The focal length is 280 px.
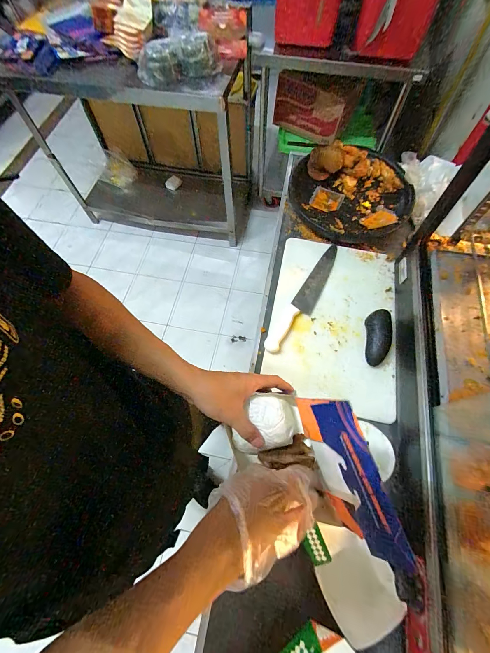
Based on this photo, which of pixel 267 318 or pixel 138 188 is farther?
pixel 138 188

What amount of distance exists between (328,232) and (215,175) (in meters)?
1.107

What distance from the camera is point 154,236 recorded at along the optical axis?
1854mm

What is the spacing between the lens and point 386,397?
617 mm

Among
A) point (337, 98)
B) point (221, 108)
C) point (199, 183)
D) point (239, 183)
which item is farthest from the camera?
point (239, 183)

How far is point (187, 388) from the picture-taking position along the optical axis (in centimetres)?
37.5

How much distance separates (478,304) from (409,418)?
269 millimetres

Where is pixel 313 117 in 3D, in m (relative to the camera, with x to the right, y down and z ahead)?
(0.332, -1.021, 1.378)

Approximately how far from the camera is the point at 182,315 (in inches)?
68.18

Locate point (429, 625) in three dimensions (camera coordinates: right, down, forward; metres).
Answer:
(0.262, 0.425, 0.402)

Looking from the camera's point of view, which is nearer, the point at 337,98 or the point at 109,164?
the point at 337,98

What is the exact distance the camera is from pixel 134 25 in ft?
3.154

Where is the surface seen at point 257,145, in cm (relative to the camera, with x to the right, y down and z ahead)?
(7.2, -107.7, 167.8)

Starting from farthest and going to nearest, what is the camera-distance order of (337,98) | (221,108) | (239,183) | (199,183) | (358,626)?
(239,183), (199,183), (337,98), (221,108), (358,626)

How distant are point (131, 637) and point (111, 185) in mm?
2176

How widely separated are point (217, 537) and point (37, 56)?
1686mm

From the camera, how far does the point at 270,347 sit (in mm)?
639

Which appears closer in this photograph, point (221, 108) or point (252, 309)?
point (221, 108)

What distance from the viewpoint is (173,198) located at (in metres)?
1.810

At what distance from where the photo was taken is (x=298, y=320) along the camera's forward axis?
2.259ft

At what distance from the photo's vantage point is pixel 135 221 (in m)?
1.853

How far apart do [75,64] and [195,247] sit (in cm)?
94.6

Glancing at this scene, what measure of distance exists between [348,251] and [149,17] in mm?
1141
